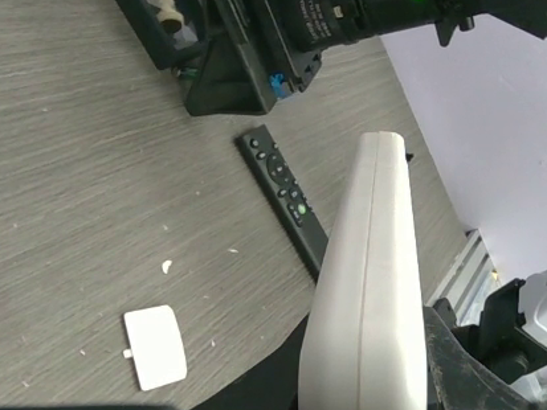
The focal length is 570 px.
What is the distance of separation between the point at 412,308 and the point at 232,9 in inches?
13.14

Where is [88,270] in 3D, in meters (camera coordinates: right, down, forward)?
(-0.107, 0.040, 0.361)

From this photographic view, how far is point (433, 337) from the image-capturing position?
106mm

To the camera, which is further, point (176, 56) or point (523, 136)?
point (523, 136)

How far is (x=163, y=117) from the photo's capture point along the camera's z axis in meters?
0.447

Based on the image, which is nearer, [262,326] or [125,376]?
[125,376]

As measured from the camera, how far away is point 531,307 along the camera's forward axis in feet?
1.622

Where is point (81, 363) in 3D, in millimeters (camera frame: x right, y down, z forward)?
(-105, 89, 339)

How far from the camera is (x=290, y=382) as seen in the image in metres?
0.088

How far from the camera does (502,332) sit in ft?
1.668

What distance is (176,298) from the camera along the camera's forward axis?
15.79 inches

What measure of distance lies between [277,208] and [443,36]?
0.667 ft

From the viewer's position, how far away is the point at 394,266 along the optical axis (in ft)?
0.300

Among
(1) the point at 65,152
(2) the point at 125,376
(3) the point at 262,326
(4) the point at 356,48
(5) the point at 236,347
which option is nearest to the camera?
(2) the point at 125,376

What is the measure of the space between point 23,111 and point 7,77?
21 mm

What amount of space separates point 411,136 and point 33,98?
0.522 metres

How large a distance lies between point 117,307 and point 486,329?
35.4cm

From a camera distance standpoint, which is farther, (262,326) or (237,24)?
(262,326)

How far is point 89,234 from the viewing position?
37.0 cm

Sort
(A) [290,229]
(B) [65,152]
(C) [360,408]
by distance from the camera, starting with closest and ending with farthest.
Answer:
(C) [360,408]
(B) [65,152]
(A) [290,229]

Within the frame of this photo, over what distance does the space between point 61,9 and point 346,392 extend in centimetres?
40.1

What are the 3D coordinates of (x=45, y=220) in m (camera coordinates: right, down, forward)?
(-0.126, 0.010, 0.353)

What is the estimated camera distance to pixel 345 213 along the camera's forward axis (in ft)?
0.381
